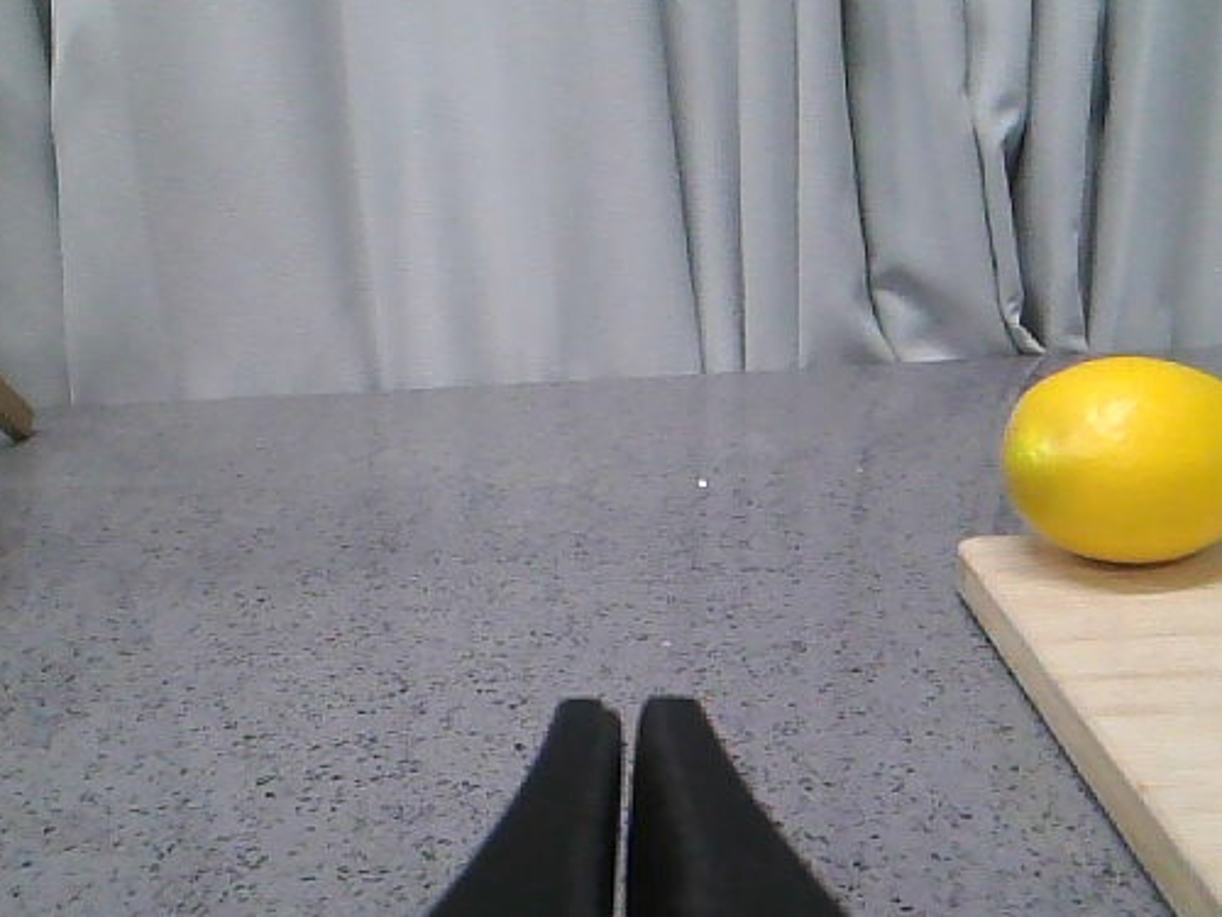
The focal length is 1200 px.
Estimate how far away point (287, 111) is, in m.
0.688
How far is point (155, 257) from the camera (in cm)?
70.0
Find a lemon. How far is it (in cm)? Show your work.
Position in the image: (1135, 456)
Edges: (1135, 358), (1135, 563)
Apparent span = 563 - 358 = 205 px
Actual span ~ 6.3 cm
Depth = focal length * actual span / apparent span = 1200 * 6.3 / 205 = 36.9 cm
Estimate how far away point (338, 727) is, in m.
0.350
